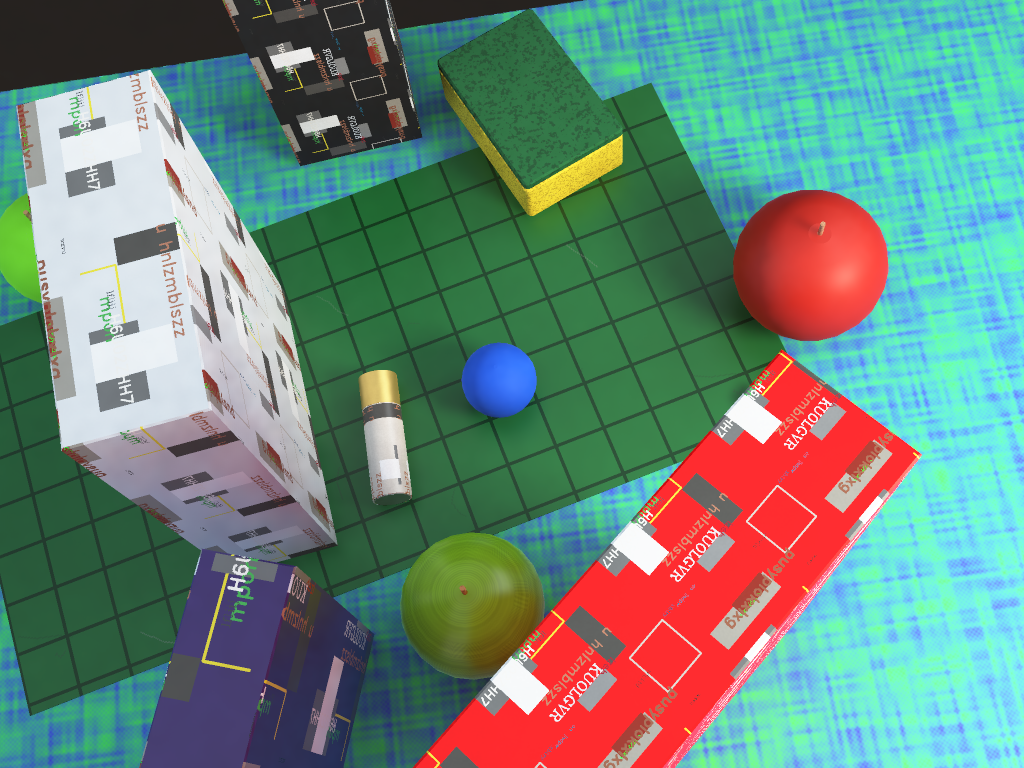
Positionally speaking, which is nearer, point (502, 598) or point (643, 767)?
point (643, 767)

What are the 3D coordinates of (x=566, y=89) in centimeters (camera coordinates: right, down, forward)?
(3.1, -16.5, 70.4)

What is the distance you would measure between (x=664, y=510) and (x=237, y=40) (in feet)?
3.190

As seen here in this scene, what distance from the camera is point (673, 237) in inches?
27.92

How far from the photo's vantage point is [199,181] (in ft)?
1.816

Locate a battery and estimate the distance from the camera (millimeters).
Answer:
[385,438], 659 millimeters

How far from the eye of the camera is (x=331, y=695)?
57.7 cm

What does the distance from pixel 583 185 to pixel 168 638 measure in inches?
13.30

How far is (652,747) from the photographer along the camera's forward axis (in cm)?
34.4

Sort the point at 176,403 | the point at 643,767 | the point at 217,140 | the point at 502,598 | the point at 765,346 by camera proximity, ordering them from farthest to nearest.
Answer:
the point at 217,140 → the point at 765,346 → the point at 502,598 → the point at 176,403 → the point at 643,767

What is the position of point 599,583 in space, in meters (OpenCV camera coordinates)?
(0.025, 0.057, 0.361)

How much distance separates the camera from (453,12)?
1.213 m

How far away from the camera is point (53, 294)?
1.574 ft

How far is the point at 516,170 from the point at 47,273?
28.4 centimetres

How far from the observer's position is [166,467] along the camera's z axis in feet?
1.636

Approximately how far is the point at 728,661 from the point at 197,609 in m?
0.228

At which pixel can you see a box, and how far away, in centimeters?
[167,327], 47.1 centimeters

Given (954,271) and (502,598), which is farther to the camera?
(954,271)

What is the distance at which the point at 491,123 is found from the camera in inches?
27.58
